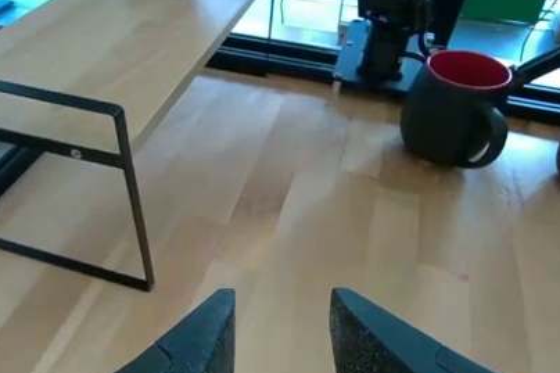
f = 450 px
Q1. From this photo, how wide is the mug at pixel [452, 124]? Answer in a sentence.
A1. A gripper closing on the mug at pixel [452, 124] needs an opening of about 10.1 centimeters.

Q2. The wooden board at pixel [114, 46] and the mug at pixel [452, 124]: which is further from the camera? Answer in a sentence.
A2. Of the wooden board at pixel [114, 46] and the mug at pixel [452, 124], the one sitting further away is the mug.

